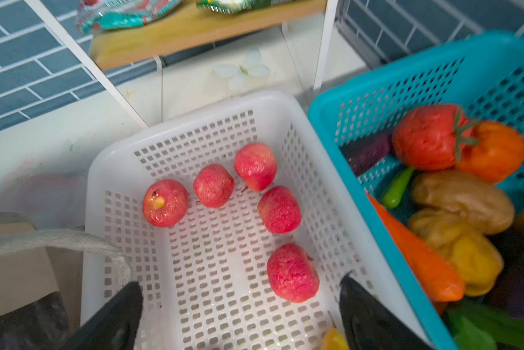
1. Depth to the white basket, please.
Relative to the camera, the white basket sits at a depth of 26.9 cm.
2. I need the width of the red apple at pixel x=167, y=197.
Edge to edge, the red apple at pixel x=167, y=197 spans 5.9 cm.
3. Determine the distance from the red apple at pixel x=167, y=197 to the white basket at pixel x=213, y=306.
Between the red apple at pixel x=167, y=197 and the white basket at pixel x=213, y=306, the distance is 14.1 cm.
